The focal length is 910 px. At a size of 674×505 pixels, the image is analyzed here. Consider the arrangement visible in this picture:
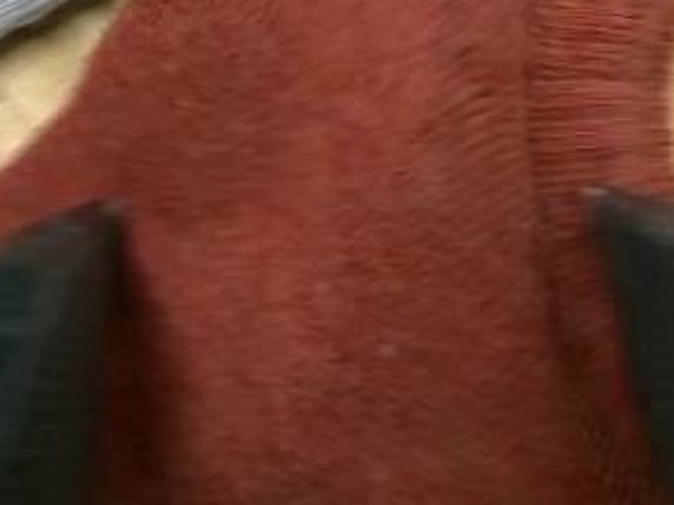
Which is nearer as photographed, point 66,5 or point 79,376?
point 79,376

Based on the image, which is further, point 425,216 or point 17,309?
point 425,216

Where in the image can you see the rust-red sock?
[350,276]

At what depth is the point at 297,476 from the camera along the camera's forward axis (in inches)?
3.77

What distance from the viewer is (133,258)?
0.102 meters

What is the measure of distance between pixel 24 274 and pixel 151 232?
25 millimetres

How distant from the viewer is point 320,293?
0.336 ft

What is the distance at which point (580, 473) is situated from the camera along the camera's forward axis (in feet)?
0.323

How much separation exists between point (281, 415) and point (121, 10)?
0.175 ft

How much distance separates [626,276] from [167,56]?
0.057 metres

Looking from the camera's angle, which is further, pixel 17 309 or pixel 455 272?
pixel 455 272

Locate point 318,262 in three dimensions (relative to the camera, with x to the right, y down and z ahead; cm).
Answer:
(-0.2, 0.1, 10.4)

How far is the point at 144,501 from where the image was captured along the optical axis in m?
0.094

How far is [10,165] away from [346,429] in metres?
0.051

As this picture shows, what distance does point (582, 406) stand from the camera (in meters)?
0.098

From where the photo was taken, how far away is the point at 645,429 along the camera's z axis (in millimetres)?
90

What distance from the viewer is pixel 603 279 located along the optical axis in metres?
0.099

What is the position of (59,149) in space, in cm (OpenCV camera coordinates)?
(-3.3, -1.2, 10.6)
